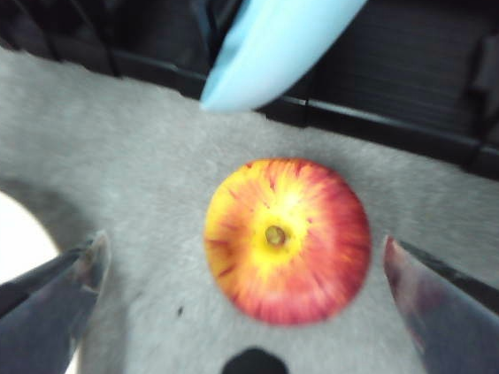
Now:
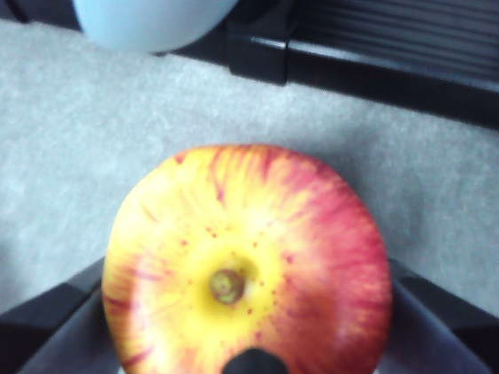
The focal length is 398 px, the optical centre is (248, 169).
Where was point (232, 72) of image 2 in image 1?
[267, 118]
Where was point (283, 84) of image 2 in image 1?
[303, 127]
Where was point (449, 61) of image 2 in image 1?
[416, 116]
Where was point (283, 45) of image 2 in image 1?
[304, 102]
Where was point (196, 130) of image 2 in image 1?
[241, 157]
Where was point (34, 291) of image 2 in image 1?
[126, 266]
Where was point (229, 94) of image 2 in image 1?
[265, 132]
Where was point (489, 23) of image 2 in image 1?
[447, 89]
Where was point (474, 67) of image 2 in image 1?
[432, 120]
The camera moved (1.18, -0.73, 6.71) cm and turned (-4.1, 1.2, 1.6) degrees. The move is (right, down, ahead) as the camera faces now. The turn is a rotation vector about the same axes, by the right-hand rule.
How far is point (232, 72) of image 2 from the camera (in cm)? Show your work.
In image 1: (267, 118)
Lens distortion: small
With the camera's turn undone = (267, 118) rotated by (4.1, -1.2, -1.6) degrees = (257, 88)
Disparity in x = 257 - 232 = 25 px
Pixels from centre = 257 - 248 = 9 px
Depth = (focal length * move right - pixels from centre * move ahead) / disparity = (398 * 1.18 - 9 * 6.71) / 25 = (469.64 - 60.39) / 25 = 409.25 / 25 = 16.4 cm
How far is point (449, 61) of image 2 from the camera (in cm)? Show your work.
In image 1: (416, 116)
Lens distortion: small
With the camera's turn undone = (416, 116) rotated by (4.1, -1.2, -1.6) degrees = (406, 83)
Disparity in x = 406 - 449 = -43 px
Pixels from centre = 406 - 248 = 158 px
Depth = (focal length * move right - pixels from centre * move ahead) / disparity = (398 * 1.18 - 158 * 6.71) / (-43) = (469.64 - 1060.18) / (-43) = -590.54 / (-43) = 13.7 cm
